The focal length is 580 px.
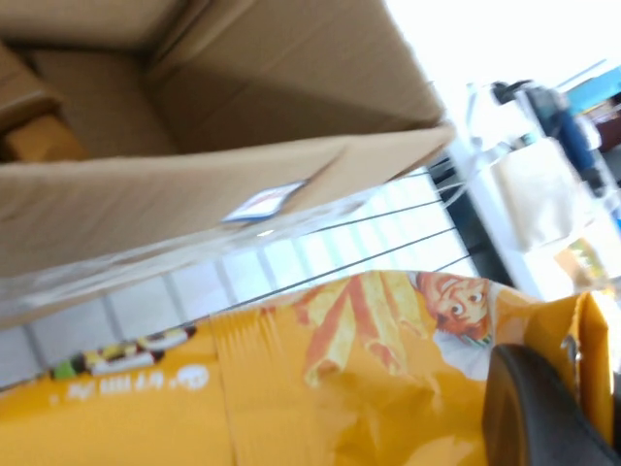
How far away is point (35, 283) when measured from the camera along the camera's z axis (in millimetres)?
177

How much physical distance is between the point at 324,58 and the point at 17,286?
0.235m

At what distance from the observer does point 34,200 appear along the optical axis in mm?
127

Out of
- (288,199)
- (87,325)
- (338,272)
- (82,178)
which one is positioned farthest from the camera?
(338,272)

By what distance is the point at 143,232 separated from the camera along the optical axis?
0.185 metres

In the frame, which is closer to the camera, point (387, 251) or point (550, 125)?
point (387, 251)

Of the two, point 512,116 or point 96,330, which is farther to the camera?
point 512,116

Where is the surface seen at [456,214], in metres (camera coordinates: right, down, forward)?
(0.260, -0.047, 1.021)

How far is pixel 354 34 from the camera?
0.336 metres

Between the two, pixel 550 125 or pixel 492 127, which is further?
pixel 550 125

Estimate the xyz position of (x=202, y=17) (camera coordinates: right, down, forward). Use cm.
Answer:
(-6.7, -14.3, 37.9)

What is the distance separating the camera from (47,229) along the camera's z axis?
0.144 m

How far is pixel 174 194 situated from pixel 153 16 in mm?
269

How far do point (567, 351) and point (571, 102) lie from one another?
154.7cm

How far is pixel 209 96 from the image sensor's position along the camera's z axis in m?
0.398

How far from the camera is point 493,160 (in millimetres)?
1023

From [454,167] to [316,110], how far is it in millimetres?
695

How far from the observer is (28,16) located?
1.106ft

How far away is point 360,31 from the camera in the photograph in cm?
33.4

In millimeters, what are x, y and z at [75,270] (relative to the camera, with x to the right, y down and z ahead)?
(-72, 9, 184)

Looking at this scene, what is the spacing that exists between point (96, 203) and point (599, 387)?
0.380 feet

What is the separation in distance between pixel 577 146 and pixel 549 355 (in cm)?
142.5

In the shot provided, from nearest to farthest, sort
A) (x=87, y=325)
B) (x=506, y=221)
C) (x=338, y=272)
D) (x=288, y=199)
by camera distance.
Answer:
(x=288, y=199), (x=87, y=325), (x=338, y=272), (x=506, y=221)
